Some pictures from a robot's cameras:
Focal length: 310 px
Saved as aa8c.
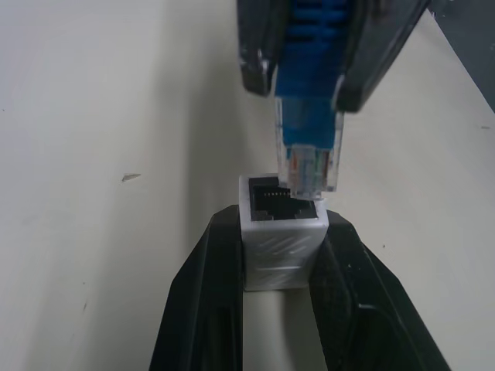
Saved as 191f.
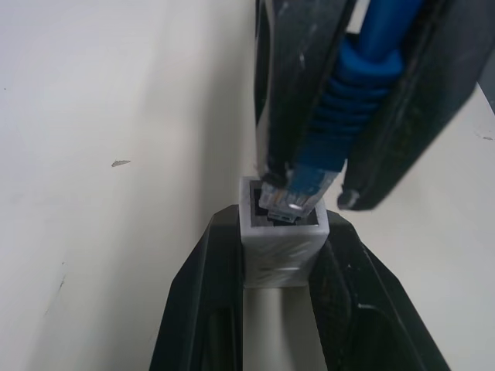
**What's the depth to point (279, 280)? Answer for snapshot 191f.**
~0.087m

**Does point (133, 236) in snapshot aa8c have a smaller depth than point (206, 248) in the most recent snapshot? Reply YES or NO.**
NO

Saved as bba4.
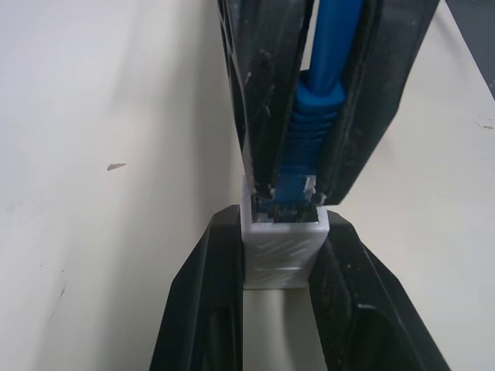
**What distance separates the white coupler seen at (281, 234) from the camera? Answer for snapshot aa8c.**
~0.071m

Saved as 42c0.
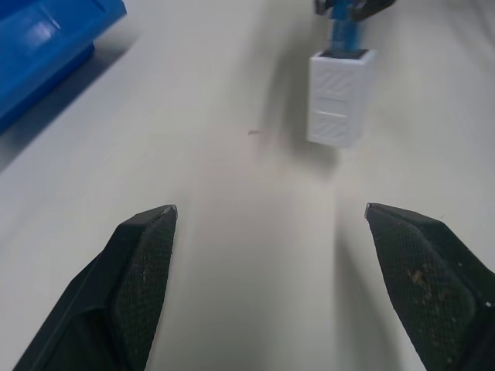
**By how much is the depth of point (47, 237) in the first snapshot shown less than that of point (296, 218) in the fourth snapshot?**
0.036m

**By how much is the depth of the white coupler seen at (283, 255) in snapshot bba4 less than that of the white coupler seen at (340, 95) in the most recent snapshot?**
0.050m

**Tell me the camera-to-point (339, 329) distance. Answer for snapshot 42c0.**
~0.116m

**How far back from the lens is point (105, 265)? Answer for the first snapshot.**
~0.105m

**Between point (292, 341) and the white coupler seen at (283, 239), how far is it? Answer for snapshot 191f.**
~0.038m

